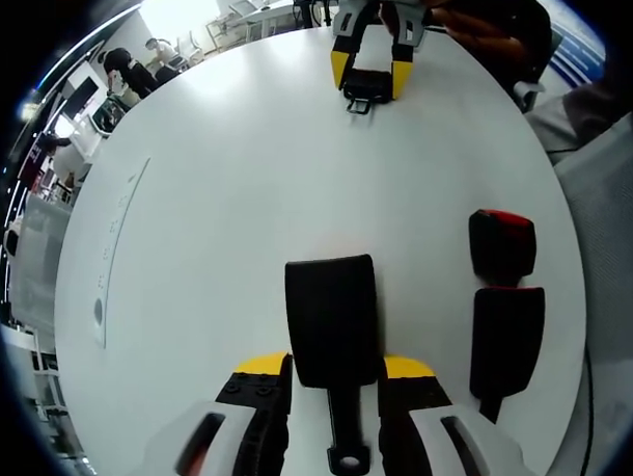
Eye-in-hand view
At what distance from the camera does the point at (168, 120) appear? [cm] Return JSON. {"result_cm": 31.4}
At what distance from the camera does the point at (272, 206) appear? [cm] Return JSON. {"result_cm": 18.0}
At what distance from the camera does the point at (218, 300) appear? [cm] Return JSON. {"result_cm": 16.2}
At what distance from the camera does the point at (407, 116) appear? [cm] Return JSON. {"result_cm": 19.0}
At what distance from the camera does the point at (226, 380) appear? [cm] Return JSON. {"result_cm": 13.8}
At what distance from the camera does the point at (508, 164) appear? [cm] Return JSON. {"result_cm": 15.0}
